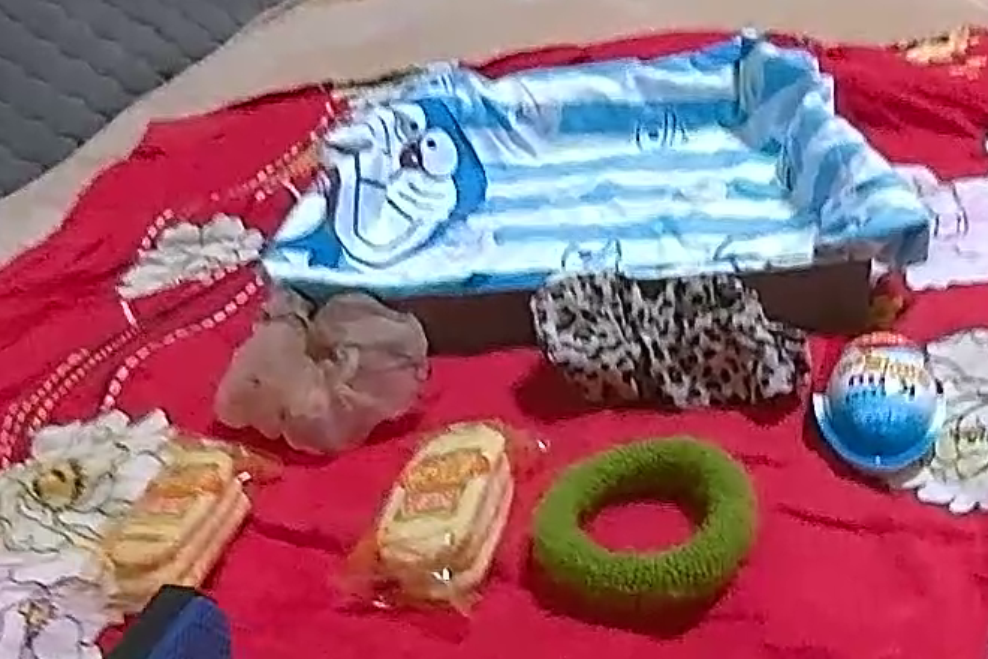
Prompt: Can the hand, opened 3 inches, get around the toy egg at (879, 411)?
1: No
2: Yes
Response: 2

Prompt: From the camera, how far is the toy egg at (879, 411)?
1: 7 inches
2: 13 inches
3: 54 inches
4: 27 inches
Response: 2

